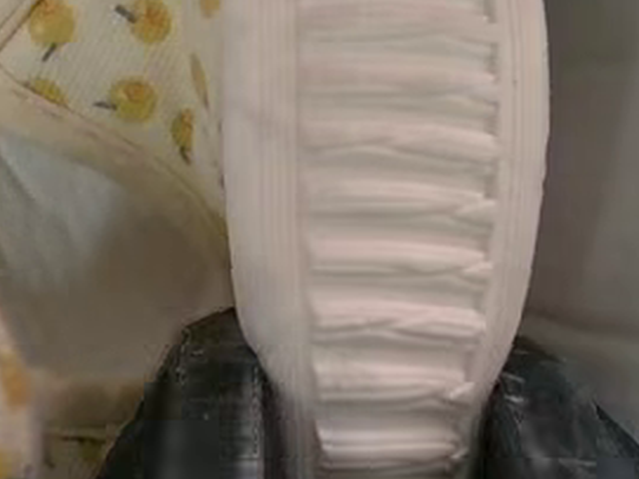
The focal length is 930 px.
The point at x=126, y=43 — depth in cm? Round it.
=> ~10 cm
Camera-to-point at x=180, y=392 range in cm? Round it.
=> ~7 cm
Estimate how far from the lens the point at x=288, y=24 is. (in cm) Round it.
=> ~8 cm
